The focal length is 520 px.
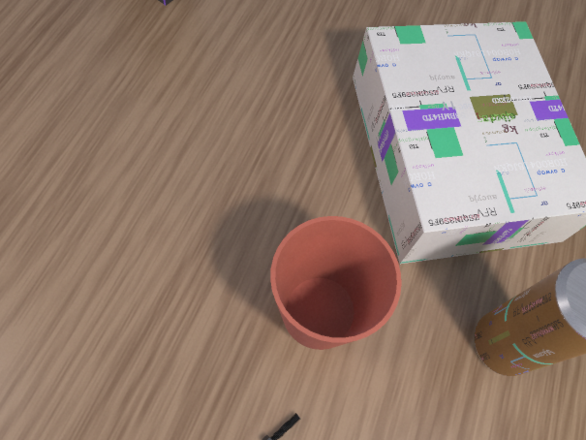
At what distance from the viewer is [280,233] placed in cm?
44.4

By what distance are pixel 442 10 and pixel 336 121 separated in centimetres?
20.2

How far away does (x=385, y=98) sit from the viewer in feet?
1.40

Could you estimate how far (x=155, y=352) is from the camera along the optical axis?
0.40 metres

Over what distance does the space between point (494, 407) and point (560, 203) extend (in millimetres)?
168

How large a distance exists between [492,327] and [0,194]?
0.40 metres

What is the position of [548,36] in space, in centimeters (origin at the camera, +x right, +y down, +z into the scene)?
(28.9, -20.8, 57.0)

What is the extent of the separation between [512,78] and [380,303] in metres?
0.24

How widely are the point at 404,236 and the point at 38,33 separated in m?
0.39

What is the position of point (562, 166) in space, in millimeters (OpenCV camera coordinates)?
(220, -44, 412)

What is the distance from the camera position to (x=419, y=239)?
392mm

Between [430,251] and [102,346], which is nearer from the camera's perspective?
[102,346]

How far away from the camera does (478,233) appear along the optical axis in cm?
39.9

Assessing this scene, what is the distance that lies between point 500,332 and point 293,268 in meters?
0.16

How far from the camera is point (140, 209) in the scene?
1.455 ft

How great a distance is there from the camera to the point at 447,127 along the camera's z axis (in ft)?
1.37

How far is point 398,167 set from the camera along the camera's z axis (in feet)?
1.36

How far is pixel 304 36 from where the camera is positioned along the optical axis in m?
0.54

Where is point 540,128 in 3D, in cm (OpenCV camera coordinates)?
(20.9, -7.7, 42.7)
